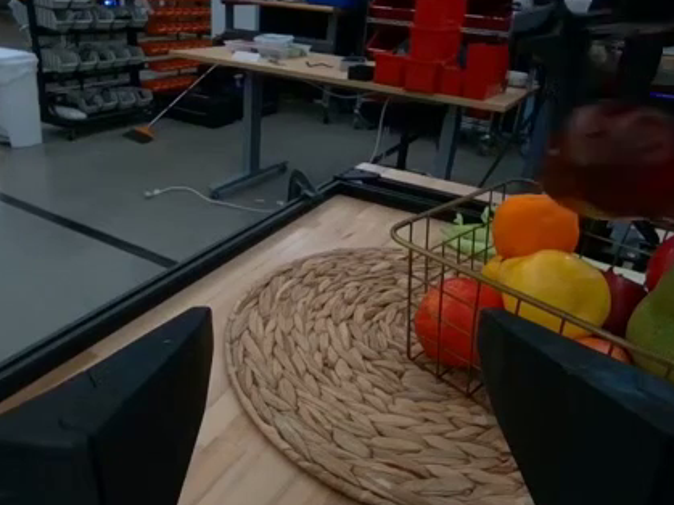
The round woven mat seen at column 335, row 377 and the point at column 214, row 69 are 455.5cm apart.
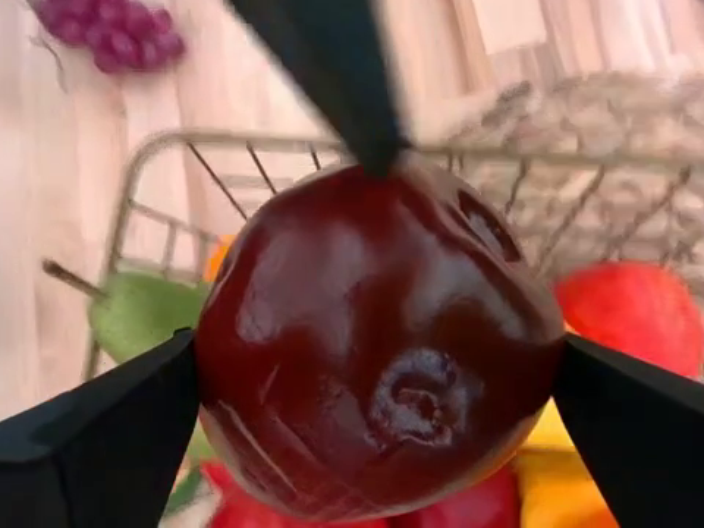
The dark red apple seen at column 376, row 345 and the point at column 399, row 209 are 2.4cm apart.
